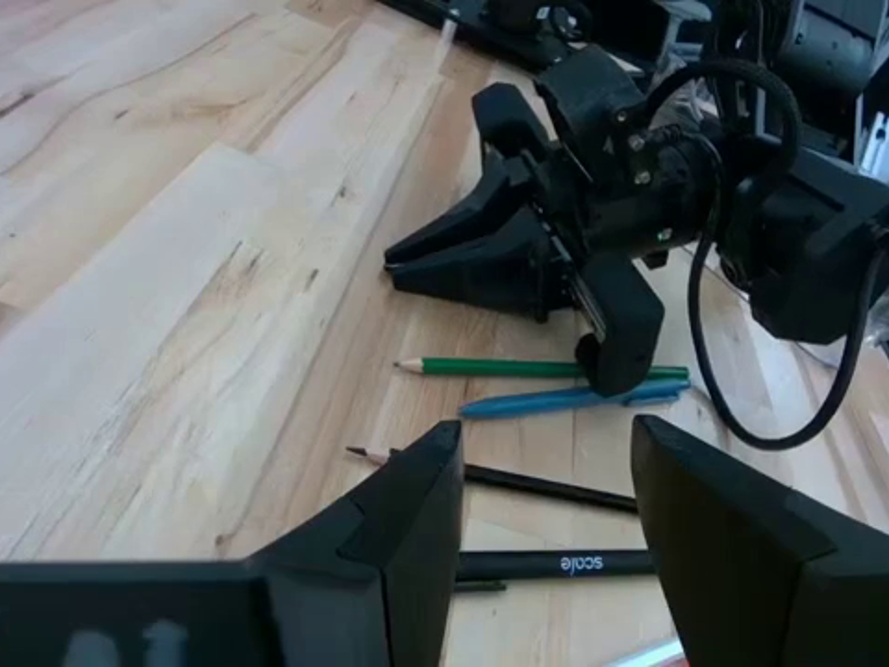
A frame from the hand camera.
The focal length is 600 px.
Check: the teal-blue pen near (567, 395) lies to the left of the end effector? -> Nope.
distance gripper fingertips→the green pencil near (541, 367) (inches)? Just the number. -> 7.5
Going 20 inches along the direction the fingers point: short of the teal-blue pen near (567, 395) still? -> Nope.
